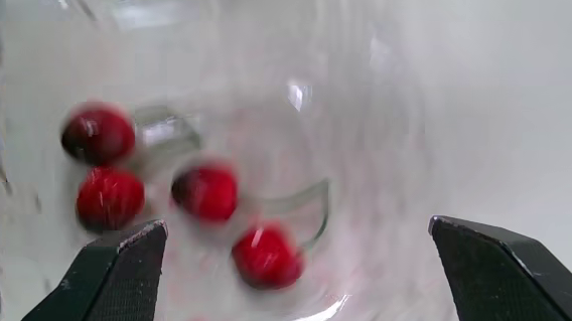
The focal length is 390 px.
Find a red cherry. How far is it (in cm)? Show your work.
Position in the image: (110, 198)
Opposite edges: (79, 193), (140, 209)
Span in the image = sqrt((140 - 79)**2 + (209 - 193)**2) = 63 px
Physical span ~ 2.8 cm
Depth = focal length * physical span / span in the image = 390 * 2.8 / 63 = 17.3 cm
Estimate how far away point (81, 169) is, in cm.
19.9
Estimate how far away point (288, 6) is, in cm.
22.1
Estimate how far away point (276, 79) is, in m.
0.210
